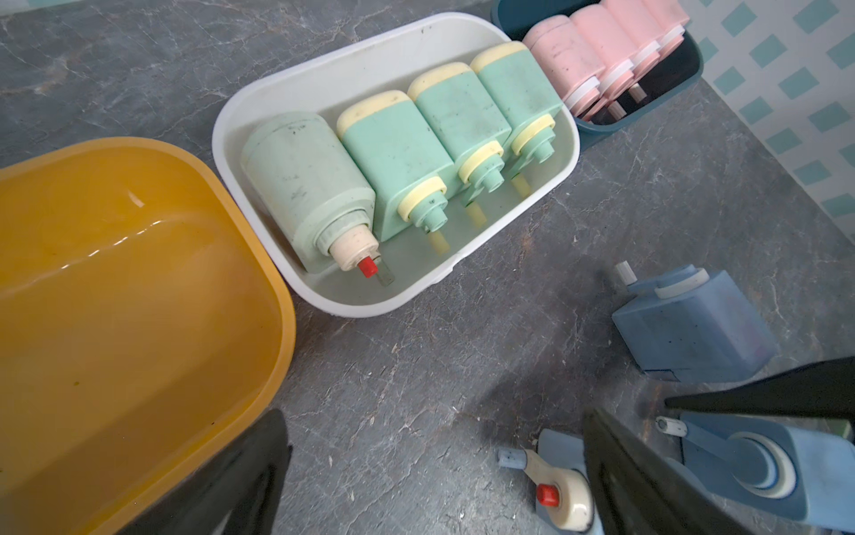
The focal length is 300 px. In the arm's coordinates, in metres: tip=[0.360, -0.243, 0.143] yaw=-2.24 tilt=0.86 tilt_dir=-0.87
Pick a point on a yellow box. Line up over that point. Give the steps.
Yellow box: at (139, 297)
Going straight down, the gripper lands at: (390, 403)
Error right in the picture ≈ -0.166 m
Error up in the picture ≈ 0.062 m
Picture right, in the arm's axes = (cos(yaw), sin(yaw)) = (cos(-2.24), sin(-2.24)) = (-0.620, -0.784)
Picture up, in the arm's axes = (-sin(yaw), cos(yaw)) = (0.784, -0.620)
Move = error right · picture right + error up · picture up = -0.166 · (-0.620, -0.784) + 0.062 · (0.784, -0.620) = (0.152, 0.092) m
Target = tip + move = (0.360, -0.243) + (0.152, 0.092) = (0.512, -0.151) m
Length of the move = √(0.152² + 0.092²) = 0.178 m
Lined up before the move (within 0.02 m)? 0.178 ≥ 0.02, so no
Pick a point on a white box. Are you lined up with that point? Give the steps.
White box: at (258, 84)
Going straight down, the gripper lands at: (390, 403)
Error right in the picture ≈ -0.101 m
Error up in the picture ≈ 0.182 m
Picture right, in the arm's axes = (cos(yaw), sin(yaw)) = (cos(-2.24), sin(-2.24)) = (-0.620, -0.784)
Picture up, in the arm's axes = (-sin(yaw), cos(yaw)) = (0.784, -0.620)
Move = error right · picture right + error up · picture up = -0.101 · (-0.620, -0.784) + 0.182 · (0.784, -0.620) = (0.205, -0.034) m
Target = tip + move = (0.360, -0.243) + (0.205, -0.034) = (0.565, -0.277) m
Length of the move = √(0.205² + (-0.034)²) = 0.208 m
Lined up (within 0.02 m)? 0.208 ≥ 0.02, so no
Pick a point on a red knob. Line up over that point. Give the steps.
Red knob: at (547, 495)
Going straight down, the gripper lands at: (390, 403)
Error right in the picture ≈ 0.079 m
Error up in the picture ≈ -0.041 m
Picture right, in the arm's axes = (cos(yaw), sin(yaw)) = (cos(-2.24), sin(-2.24)) = (-0.620, -0.784)
Picture up, in the arm's axes = (-sin(yaw), cos(yaw)) = (0.784, -0.620)
Move = error right · picture right + error up · picture up = 0.079 · (-0.620, -0.784) + (-0.041) · (0.784, -0.620) = (-0.081, -0.037) m
Target = tip + move = (0.360, -0.243) + (-0.081, -0.037) = (0.279, -0.280) m
Length of the move = √((-0.081)² + (-0.037)²) = 0.089 m
Lined up before the move (within 0.02 m)? 0.089 ≥ 0.02, so no
